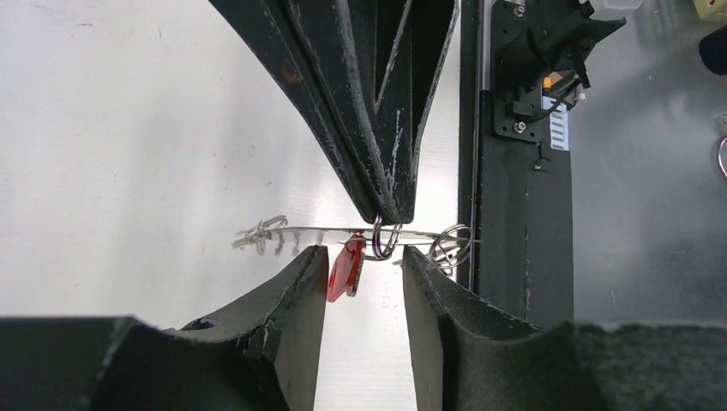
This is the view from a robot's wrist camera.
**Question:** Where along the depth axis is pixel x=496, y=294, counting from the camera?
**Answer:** Looks like 16.8 inches.

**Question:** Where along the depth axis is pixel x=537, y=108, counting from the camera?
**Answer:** Looks like 18.6 inches.

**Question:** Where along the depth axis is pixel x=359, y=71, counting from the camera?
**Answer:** Looks like 3.9 inches.

